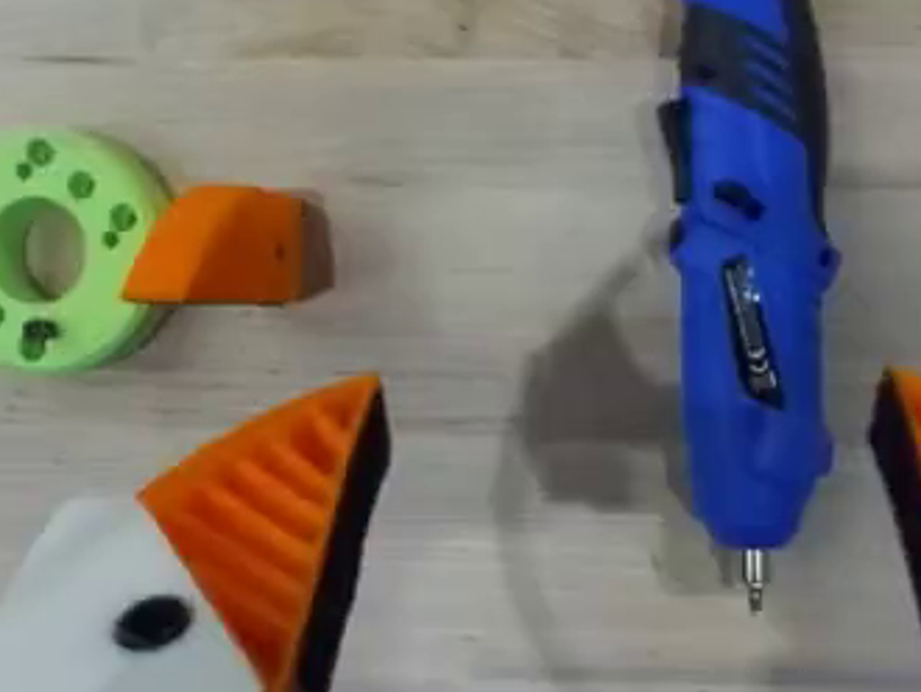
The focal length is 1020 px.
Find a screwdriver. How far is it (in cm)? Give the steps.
Pixel: (743, 241)
Endpoints: (676, 272), (834, 261)
Span in pixels = sqrt((834 - 676)^2 + (272 - 261)^2) = 158 px
Actual span ≈ 5.3 cm
Distance from the camera = focal length * actual span / span in pixels = 1020 * 5.3 / 158 = 34.2 cm
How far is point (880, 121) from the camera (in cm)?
36.0
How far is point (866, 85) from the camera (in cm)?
35.9
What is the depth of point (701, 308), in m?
0.328
